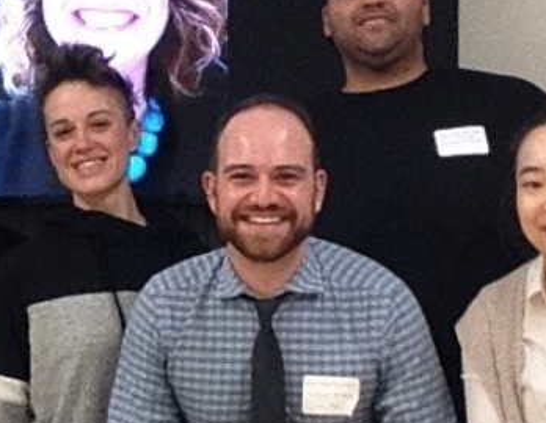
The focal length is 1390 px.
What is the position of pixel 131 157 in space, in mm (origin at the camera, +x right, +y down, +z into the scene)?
(-299, -115, 2975)

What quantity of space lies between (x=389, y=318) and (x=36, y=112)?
1.20m

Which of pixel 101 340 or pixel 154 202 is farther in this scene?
pixel 154 202

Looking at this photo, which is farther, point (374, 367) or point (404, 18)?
point (404, 18)

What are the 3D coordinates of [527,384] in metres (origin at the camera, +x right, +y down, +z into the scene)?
(0.40, 0.27, 2.13)

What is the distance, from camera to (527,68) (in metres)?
3.10

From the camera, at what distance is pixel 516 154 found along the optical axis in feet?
7.22

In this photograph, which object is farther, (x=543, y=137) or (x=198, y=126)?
(x=198, y=126)

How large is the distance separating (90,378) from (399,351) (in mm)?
539

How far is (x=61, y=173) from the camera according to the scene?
8.32ft

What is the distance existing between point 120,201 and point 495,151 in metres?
0.75

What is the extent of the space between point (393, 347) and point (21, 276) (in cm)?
69

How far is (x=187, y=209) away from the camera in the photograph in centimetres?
309

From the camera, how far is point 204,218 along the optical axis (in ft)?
10.3

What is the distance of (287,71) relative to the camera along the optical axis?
9.88 feet

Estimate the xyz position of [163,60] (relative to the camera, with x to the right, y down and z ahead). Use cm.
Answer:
(-24, -33, 307)

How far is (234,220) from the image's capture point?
2.19m

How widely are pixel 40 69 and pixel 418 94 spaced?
861mm

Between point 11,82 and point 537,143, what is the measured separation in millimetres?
1423

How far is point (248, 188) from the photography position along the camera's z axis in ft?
7.18

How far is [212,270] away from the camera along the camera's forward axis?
2249mm
